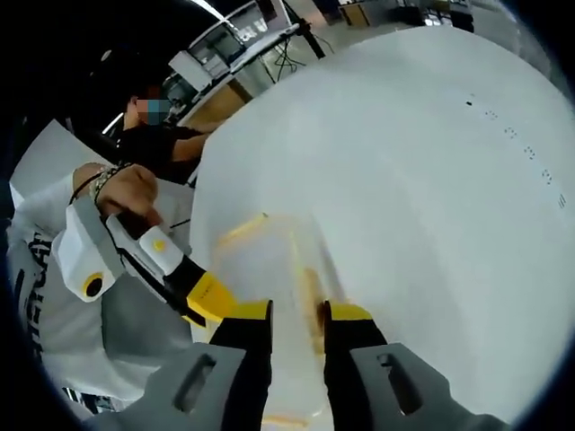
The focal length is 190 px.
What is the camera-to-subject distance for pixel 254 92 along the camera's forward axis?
1.725 m

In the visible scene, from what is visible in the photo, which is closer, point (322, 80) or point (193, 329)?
point (193, 329)

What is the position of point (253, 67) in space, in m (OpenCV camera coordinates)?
(-0.414, -1.537, 1.456)

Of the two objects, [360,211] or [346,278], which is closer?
[346,278]

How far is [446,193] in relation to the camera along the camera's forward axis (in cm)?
15.5

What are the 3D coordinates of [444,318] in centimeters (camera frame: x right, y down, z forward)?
(13.4, 8.9, 11.3)

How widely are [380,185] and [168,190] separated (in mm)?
480

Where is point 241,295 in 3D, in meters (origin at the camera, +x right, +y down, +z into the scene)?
(-0.072, 0.105, 0.237)

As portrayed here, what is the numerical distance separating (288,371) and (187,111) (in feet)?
7.517

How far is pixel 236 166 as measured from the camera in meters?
0.385

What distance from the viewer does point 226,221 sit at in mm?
321

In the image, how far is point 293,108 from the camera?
377 mm

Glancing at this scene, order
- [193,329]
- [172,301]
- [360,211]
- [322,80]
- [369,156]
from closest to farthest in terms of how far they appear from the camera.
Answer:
[172,301], [360,211], [369,156], [193,329], [322,80]

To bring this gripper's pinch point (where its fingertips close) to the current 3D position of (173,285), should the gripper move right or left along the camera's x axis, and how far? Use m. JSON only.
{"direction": "left", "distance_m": 0.086}

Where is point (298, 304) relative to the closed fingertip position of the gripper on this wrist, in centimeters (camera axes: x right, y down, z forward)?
(-0.7, 3.9, 6.6)

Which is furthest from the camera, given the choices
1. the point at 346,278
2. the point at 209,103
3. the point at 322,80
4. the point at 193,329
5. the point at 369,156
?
the point at 209,103

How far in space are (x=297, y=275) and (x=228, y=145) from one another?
411 millimetres

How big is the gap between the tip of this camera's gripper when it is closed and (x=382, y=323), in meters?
0.083

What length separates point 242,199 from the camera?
12.67 inches

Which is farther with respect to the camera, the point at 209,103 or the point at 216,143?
the point at 209,103

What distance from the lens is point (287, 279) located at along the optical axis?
21.4cm

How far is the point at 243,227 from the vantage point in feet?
0.949

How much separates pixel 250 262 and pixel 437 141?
30.2cm

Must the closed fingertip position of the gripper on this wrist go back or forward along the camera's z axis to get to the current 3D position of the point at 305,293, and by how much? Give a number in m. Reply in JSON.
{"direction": "forward", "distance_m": 0.068}

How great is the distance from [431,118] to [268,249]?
11.86 inches

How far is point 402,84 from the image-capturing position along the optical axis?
0.803 ft

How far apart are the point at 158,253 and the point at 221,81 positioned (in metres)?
1.995
